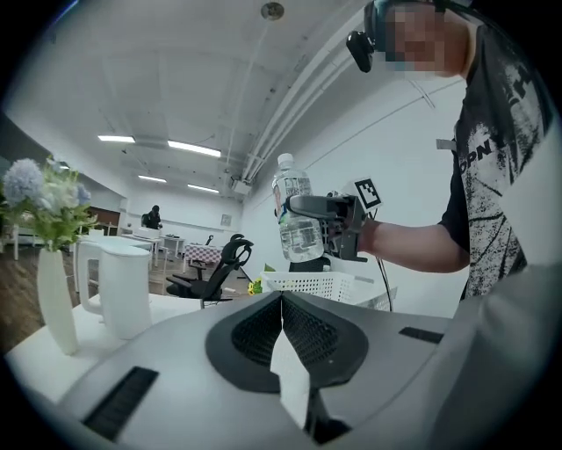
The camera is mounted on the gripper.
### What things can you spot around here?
Bottle, grippers, pitcher, vase of flowers, basket, office chair, tables, ceiling lights, people

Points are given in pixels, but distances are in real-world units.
### Tell me how far it is between pixel 209,120 and pixel 187,212.
424 cm.

### What distance is there between the bottle at 297,220 and the basket at 312,282?
35 cm.

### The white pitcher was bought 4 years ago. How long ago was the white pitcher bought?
4 years ago

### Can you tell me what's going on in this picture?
A person wearing a headset and a dark printed T-shirt uses a hand-held gripper to hold a clear plastic bottle in a large white room, with a pitcher and a vase of flowers on a table nearby.

### distance from camera to the basket at 312,282?
46 cm.

### The bottle at 297,220 is how far from the camera?
20 cm.

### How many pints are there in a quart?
There are two pints in a quart.

